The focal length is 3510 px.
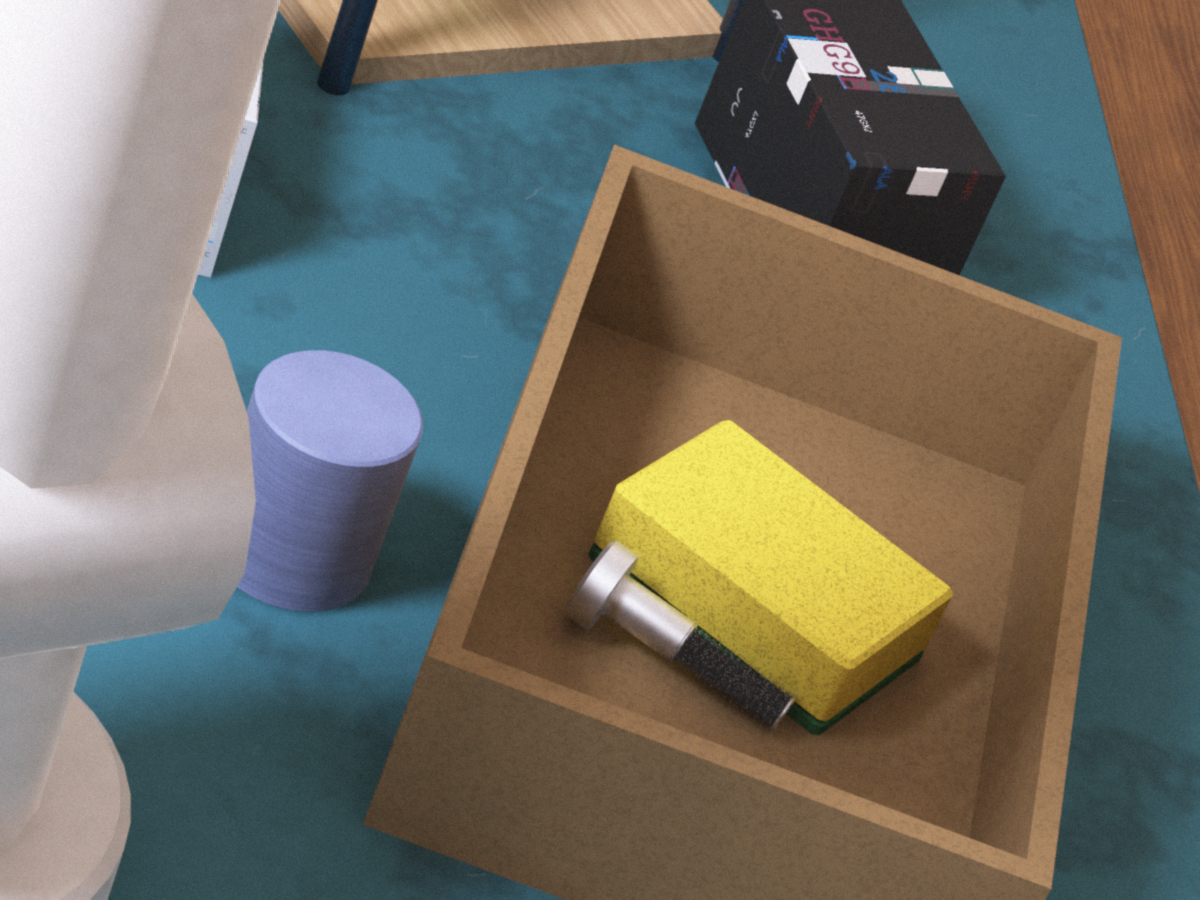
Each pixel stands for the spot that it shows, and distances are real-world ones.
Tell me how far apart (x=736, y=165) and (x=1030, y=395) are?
0.180 metres

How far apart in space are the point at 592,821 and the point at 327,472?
5.62 inches

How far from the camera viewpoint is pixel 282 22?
4.651 feet

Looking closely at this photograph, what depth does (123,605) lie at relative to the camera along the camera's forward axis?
92.3cm

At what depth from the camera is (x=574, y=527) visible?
48.39 inches

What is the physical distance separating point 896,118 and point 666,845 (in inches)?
15.41

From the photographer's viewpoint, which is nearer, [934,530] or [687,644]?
[687,644]

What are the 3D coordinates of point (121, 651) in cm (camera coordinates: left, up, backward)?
(15.2, -6.4, -111.8)

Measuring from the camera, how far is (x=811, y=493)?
1227 mm

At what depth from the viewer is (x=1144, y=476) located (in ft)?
4.472

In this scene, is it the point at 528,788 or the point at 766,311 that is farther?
the point at 766,311

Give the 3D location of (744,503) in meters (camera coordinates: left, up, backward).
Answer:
(-0.050, -0.018, -1.211)

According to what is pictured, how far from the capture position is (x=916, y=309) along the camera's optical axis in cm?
129.2

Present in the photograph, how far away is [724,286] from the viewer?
1.303 meters

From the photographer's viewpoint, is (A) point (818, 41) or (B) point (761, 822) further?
(A) point (818, 41)

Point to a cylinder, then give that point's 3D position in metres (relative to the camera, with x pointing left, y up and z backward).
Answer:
[324, 476], at (0.088, -0.008, -1.119)

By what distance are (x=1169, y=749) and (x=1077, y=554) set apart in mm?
100

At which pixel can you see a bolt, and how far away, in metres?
(669,632), 1.174 metres

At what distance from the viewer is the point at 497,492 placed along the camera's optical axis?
1.115m
